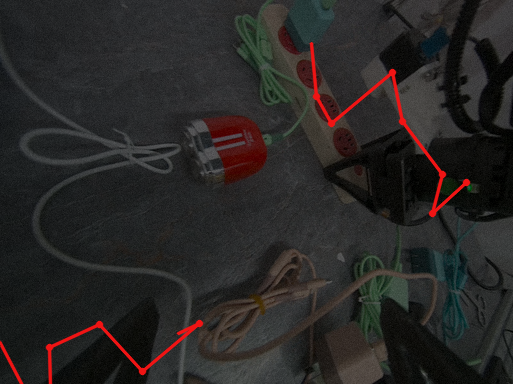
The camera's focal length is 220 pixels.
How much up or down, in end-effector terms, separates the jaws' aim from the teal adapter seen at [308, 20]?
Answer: up 13.5 cm
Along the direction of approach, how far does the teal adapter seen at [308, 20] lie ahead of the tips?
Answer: about 21.8 cm
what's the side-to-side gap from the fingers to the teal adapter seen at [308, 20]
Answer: right 3.9 cm
